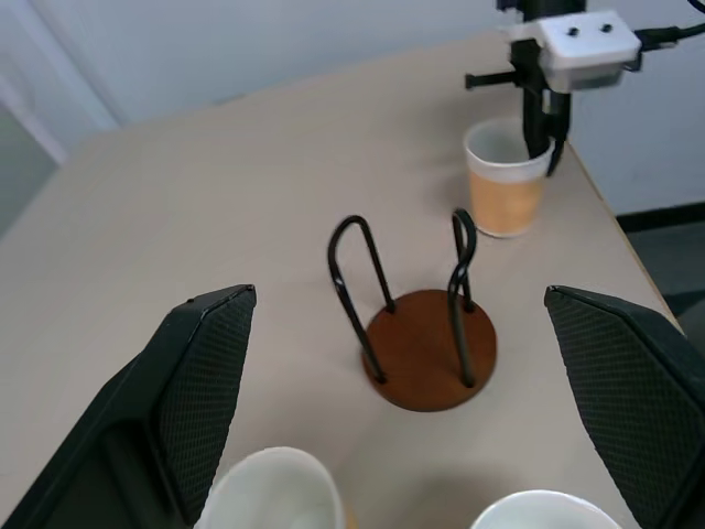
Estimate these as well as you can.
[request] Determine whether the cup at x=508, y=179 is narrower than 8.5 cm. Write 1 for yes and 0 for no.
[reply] 1
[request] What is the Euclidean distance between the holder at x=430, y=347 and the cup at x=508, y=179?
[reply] 14.6 cm
